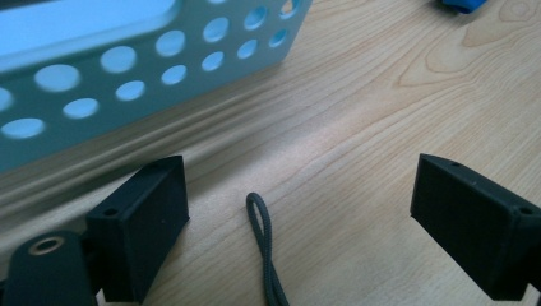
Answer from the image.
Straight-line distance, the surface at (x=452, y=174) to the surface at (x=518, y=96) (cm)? 14.8
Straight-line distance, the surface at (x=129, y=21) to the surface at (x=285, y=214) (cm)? 11.1
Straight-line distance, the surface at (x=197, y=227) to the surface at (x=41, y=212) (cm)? 5.1
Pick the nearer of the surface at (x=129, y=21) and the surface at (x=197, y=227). surface at (x=197, y=227)
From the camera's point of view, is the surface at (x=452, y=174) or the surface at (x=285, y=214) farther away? surface at (x=285, y=214)
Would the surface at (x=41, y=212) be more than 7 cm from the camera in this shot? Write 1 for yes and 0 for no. 1
